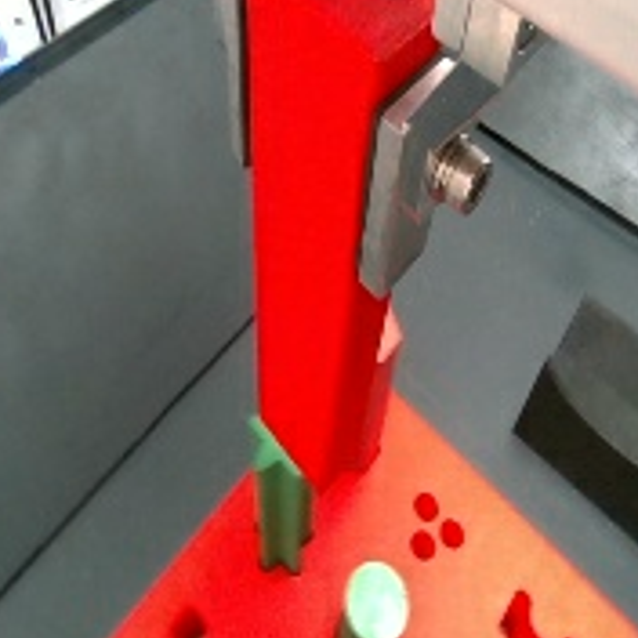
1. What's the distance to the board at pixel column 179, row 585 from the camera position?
The picture puts the board at pixel column 179, row 585 at a depth of 13.6 inches.
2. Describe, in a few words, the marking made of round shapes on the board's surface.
Three red dots in a cluster
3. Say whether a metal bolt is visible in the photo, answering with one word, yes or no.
Yes
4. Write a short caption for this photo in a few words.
Gripper holding a red block over a board
